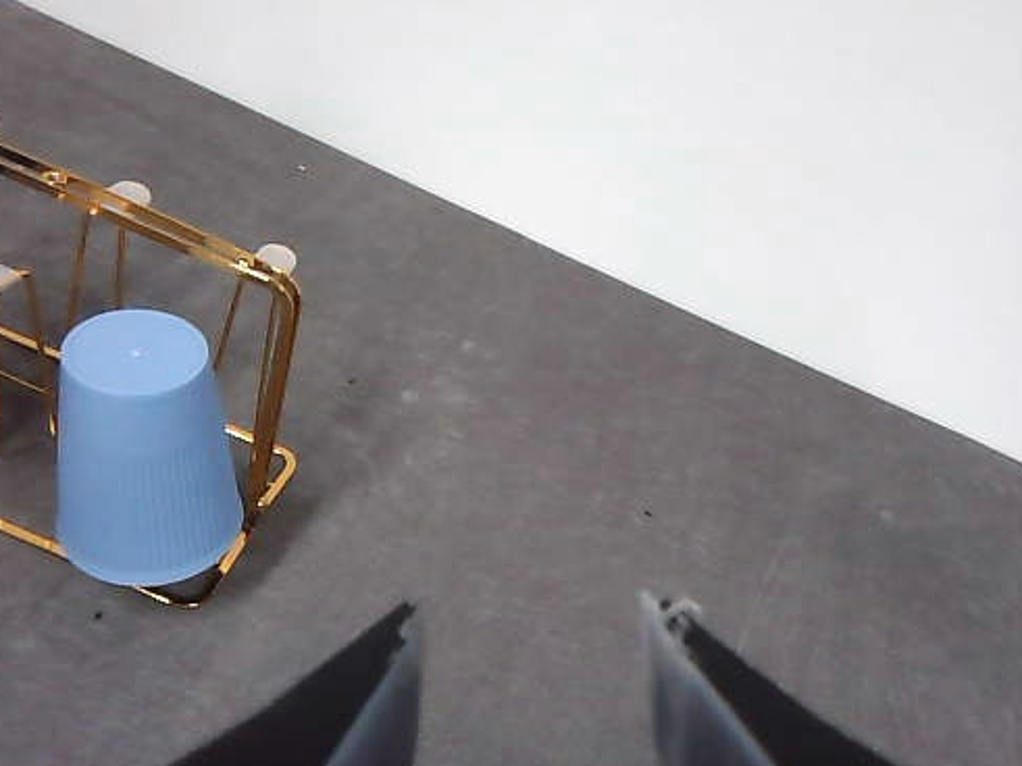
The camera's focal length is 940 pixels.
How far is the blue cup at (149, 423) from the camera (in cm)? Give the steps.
True span ≈ 12.5 cm
Edge pixels: (149, 311), (149, 583)
Span in pixels = 583 - 311 = 272 px
Distance from the camera = focal length · true span / span in pixels = 940 · 12.5 / 272 = 43.2 cm
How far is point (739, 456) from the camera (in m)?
0.731
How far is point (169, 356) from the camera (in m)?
0.387
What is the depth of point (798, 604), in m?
0.637
